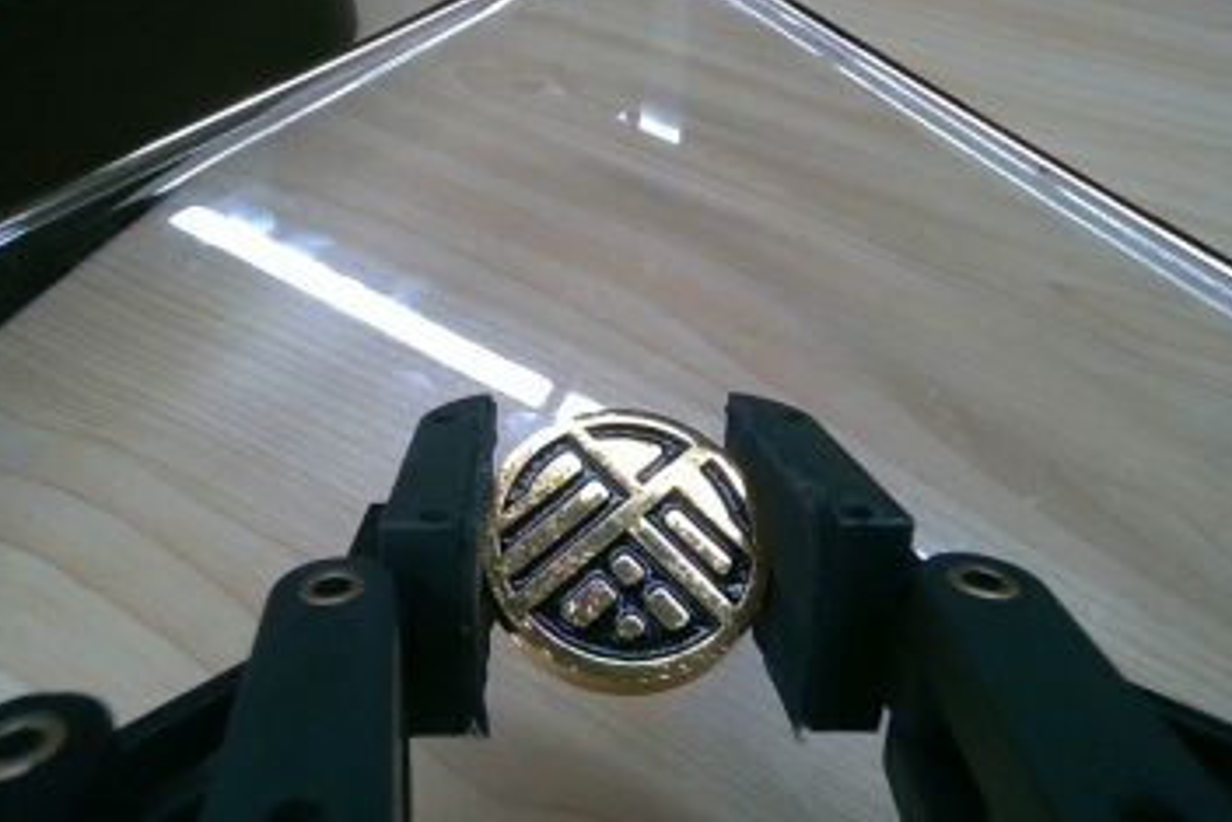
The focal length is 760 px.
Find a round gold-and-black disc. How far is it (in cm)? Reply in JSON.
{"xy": [624, 568], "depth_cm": 7.7}
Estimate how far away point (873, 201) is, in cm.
21.2
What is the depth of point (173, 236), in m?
0.202
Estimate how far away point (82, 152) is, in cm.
18.3
